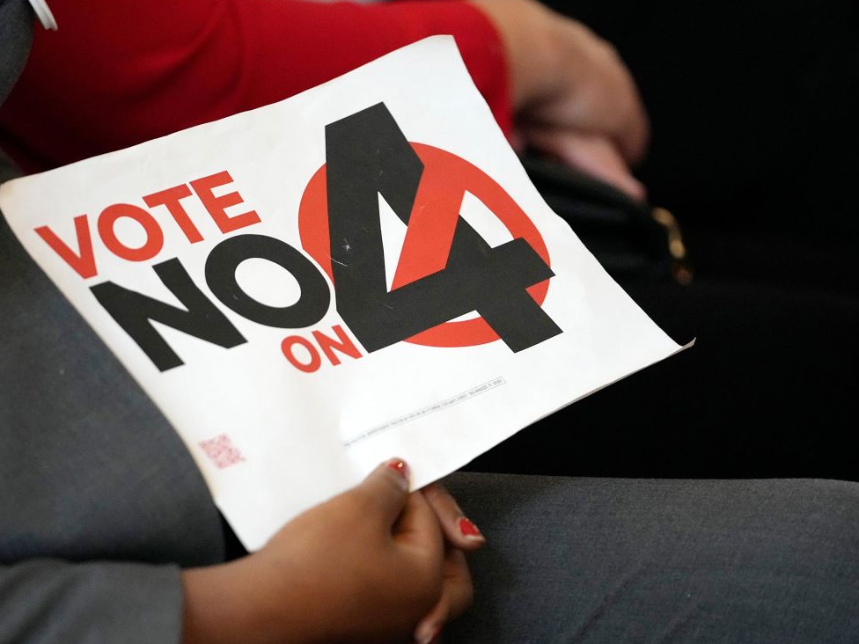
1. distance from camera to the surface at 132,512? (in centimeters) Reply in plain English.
From where the picture was taken, the surface at 132,512 is about 65.8 cm away.
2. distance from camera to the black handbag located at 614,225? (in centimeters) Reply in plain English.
From where the picture was taken, the black handbag located at 614,225 is about 102.2 cm away.
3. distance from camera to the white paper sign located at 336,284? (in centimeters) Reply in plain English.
From where the picture was taken, the white paper sign located at 336,284 is about 72.9 cm away.
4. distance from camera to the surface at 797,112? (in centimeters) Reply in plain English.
From where the picture was taken, the surface at 797,112 is about 116.9 cm away.
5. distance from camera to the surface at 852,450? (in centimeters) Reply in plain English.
From where the picture was taken, the surface at 852,450 is about 88.8 cm away.
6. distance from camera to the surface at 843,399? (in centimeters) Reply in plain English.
From where the picture was taken, the surface at 843,399 is about 89.1 cm away.
